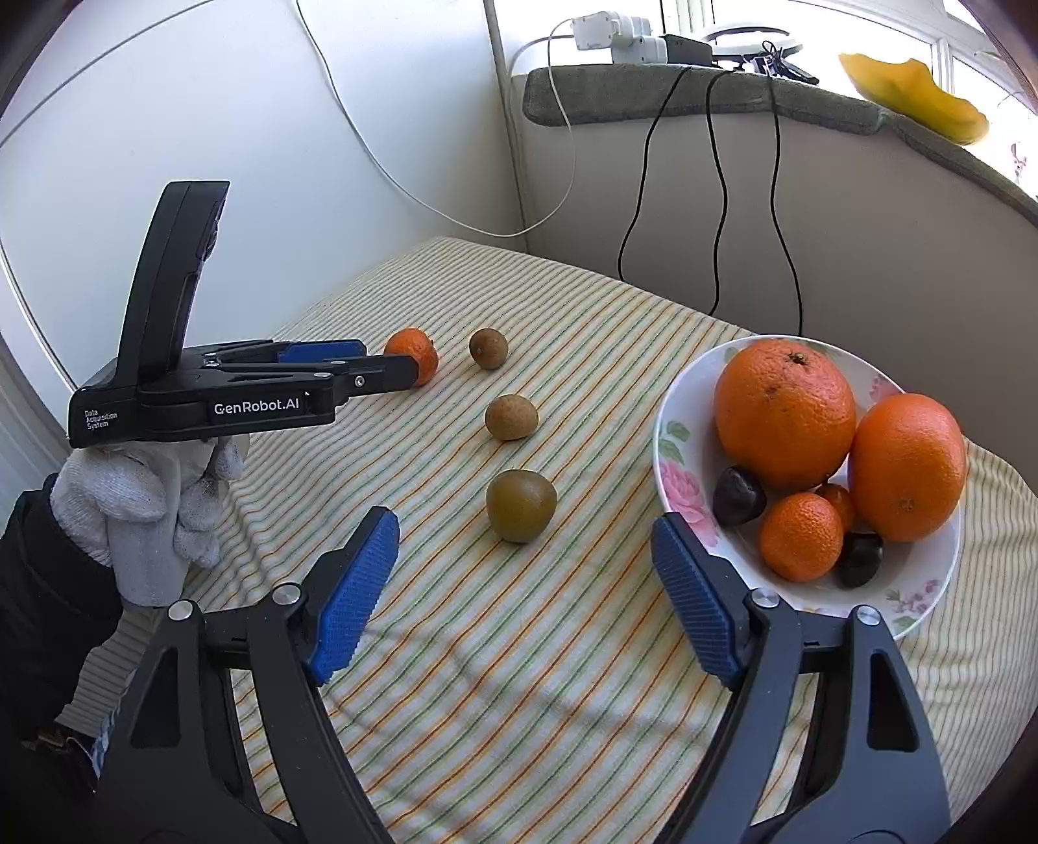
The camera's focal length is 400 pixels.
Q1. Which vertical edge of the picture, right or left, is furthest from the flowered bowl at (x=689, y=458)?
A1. Left

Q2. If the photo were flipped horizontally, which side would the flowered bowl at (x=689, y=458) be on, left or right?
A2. Left

